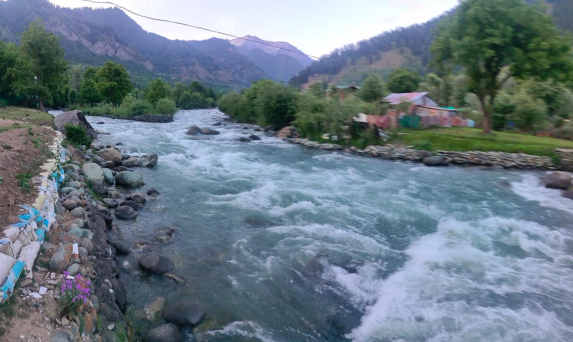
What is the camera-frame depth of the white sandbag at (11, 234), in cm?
543.4
